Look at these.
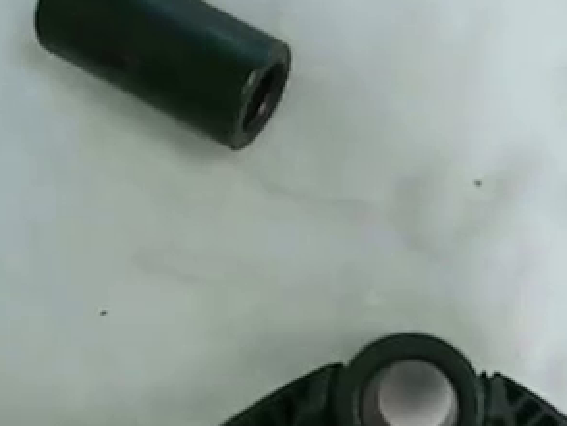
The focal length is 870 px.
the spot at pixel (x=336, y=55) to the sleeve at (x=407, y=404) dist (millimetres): 58
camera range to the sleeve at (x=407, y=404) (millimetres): 141
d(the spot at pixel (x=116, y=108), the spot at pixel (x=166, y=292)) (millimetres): 31
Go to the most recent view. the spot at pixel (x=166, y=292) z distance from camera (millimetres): 151
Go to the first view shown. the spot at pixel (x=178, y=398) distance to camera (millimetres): 150
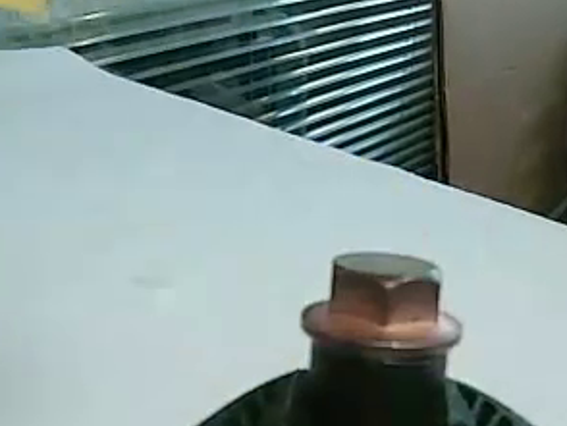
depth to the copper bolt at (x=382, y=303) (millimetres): 120
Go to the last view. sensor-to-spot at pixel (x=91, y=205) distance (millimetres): 513
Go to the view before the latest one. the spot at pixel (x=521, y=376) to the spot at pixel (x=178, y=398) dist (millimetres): 58
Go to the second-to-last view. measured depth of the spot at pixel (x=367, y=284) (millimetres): 142
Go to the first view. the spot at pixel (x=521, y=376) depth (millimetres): 136
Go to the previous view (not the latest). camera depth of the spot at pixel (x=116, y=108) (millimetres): 150
